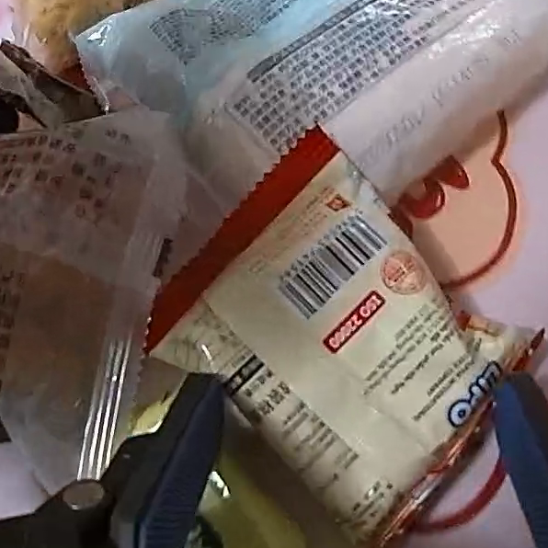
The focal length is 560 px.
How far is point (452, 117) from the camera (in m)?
0.15
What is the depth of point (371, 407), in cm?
11.6
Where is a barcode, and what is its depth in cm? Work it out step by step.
Pixel: (348, 245)
Opposite edges: (290, 301), (370, 224)
Size in pixels = sqrt((370 - 290)**2 + (301 - 224)**2) = 111 px
Real size ~ 2.5 cm
Depth = focal length * real size / size in pixels = 560 * 2.5 / 111 = 12.6 cm
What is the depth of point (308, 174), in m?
0.13
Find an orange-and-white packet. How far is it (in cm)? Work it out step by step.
Pixel: (328, 327)
Opposite edges: (220, 227), (462, 450)
Size in pixels = sqrt((462 - 220)**2 + (450 - 227)**2) = 329 px
Real size ~ 7.5 cm
Depth = focal length * real size / size in pixels = 560 * 7.5 / 329 = 12.8 cm
